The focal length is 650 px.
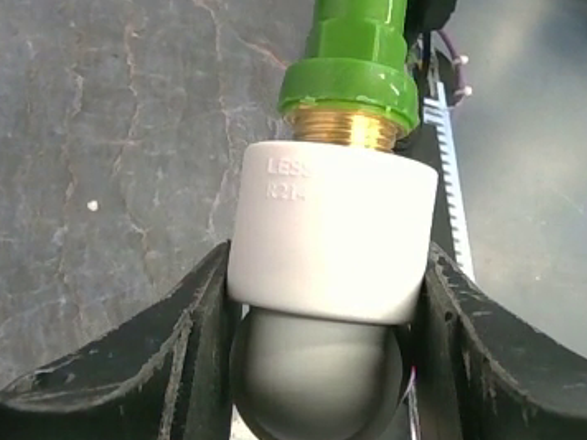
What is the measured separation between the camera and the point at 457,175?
54.7 centimetres

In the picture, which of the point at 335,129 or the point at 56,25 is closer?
the point at 335,129

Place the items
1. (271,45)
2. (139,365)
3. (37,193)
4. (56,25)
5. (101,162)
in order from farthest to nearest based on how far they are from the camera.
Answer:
(271,45) > (56,25) > (101,162) > (37,193) > (139,365)

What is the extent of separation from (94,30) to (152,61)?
0.05 m

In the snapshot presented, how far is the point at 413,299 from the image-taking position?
4.64 inches

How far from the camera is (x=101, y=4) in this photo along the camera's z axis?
505 millimetres

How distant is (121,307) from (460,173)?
305 millimetres

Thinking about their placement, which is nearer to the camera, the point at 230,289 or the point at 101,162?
the point at 230,289

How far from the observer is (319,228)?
109 millimetres

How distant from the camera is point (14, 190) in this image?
40.5cm

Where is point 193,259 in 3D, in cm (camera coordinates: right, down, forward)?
(-6.4, 2.5, 42.5)

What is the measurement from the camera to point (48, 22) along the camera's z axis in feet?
1.56

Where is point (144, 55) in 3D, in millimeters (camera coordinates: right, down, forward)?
(-114, -126, 494)

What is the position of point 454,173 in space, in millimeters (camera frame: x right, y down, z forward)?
(138, -40, 547)

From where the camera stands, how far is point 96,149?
44.0 centimetres

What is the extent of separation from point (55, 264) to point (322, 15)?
314 mm

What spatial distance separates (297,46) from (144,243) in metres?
0.24

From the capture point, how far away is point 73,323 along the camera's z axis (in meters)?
0.38

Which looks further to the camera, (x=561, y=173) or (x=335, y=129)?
(x=561, y=173)

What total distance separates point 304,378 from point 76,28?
439 mm

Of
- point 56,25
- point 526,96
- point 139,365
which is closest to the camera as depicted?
point 139,365

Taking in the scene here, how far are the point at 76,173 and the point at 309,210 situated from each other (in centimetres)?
34.8

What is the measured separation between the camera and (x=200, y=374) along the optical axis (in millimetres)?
81
